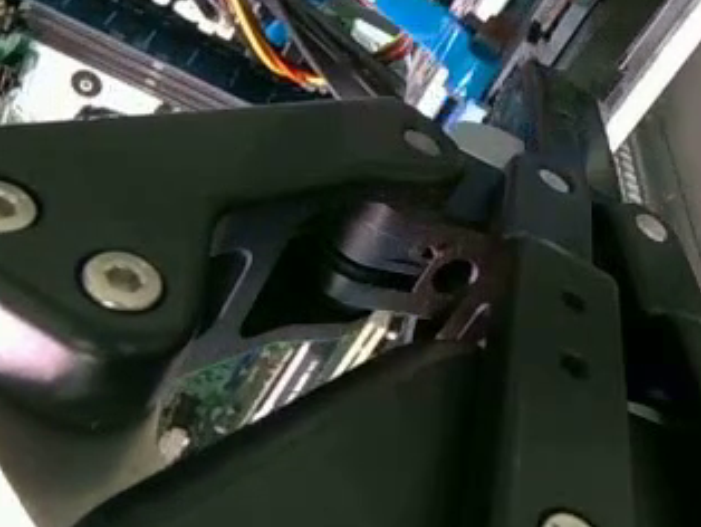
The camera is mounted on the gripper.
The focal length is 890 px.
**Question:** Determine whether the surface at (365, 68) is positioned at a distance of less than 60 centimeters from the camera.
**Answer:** Yes.

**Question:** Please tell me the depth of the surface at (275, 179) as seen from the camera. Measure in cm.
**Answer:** 9.9 centimeters from the camera.

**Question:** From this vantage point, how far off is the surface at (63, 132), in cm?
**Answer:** The depth is 9.1 centimeters.

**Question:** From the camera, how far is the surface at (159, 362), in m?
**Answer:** It's 0.076 meters away.

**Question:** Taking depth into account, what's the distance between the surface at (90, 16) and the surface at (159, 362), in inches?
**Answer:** The distance is about 10.7 inches.

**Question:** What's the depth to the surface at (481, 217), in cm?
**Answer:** I'd say 12.1 centimeters.

